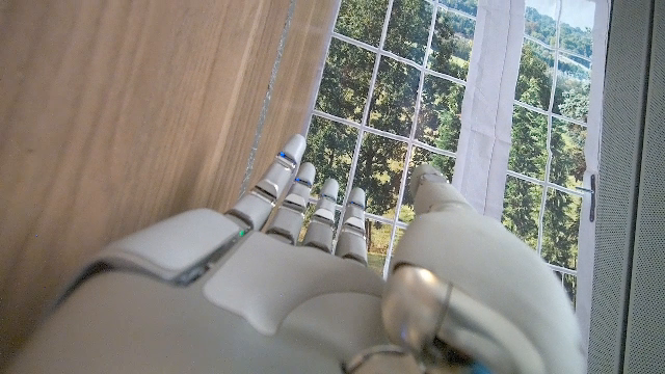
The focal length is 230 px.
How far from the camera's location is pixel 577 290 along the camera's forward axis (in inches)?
23.87

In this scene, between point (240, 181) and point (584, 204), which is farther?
point (584, 204)

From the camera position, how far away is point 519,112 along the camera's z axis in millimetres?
653

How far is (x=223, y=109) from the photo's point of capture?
0.688 feet

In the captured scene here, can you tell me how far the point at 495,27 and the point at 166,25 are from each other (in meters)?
0.867

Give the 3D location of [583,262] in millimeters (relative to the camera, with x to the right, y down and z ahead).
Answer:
(655, 164, 617)

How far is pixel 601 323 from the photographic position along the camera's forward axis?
0.593m

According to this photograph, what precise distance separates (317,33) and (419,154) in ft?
1.145

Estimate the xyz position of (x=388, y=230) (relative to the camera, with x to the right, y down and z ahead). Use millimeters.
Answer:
(126, 78, 567)

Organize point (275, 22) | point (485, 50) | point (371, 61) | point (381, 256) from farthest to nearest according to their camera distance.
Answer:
point (485, 50), point (371, 61), point (381, 256), point (275, 22)

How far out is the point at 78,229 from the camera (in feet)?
0.366

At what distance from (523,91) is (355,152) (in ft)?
1.710

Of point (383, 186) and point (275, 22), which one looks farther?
point (383, 186)

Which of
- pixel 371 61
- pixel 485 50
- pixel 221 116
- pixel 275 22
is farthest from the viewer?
pixel 485 50

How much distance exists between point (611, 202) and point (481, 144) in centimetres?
37.2

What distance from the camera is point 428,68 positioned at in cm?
63.2

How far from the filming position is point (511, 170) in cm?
62.5

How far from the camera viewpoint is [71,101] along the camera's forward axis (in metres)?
0.097

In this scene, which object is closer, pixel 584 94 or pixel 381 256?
pixel 381 256

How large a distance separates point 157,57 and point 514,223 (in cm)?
75.4

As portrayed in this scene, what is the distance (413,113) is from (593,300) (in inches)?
25.40

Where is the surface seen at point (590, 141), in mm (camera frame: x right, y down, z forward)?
(723, -141, 662)

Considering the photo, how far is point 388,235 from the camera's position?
1.856ft
